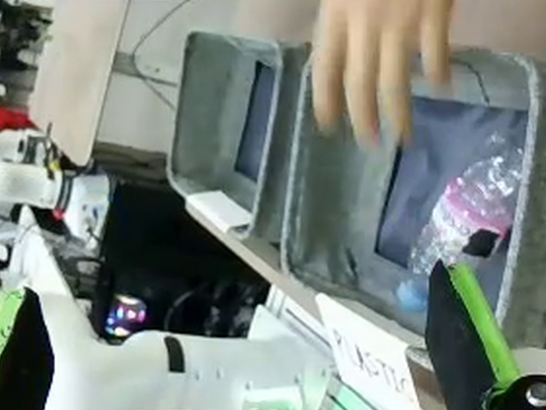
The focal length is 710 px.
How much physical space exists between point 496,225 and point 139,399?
0.559 m

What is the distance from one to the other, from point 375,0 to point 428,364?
26.2 cm

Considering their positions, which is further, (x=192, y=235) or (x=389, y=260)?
(x=192, y=235)

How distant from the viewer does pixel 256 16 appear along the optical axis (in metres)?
1.035

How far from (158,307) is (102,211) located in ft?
2.431

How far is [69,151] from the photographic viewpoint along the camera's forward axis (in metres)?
2.054

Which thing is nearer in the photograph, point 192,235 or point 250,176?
point 250,176

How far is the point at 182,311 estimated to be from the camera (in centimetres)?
263.0

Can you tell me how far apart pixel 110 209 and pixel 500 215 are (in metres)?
1.596

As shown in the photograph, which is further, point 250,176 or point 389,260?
point 250,176

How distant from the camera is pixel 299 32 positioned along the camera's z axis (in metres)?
0.915

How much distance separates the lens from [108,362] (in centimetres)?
87.6

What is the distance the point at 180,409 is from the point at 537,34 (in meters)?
0.667

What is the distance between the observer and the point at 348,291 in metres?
0.669

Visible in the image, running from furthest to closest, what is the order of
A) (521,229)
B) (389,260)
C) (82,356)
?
(82,356), (389,260), (521,229)

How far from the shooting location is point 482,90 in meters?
0.565

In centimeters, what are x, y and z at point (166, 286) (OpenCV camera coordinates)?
(-35.5, 27.6, 238.2)

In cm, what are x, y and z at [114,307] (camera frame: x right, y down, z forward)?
(-60.7, 40.3, 269.2)

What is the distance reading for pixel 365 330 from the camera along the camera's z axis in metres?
0.566

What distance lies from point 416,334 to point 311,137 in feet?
0.717

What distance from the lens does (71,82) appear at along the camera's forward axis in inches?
86.19

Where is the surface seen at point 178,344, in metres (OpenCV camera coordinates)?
(-0.127, 0.192, 0.959)

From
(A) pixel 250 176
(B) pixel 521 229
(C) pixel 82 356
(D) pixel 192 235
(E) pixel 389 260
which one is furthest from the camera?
(D) pixel 192 235
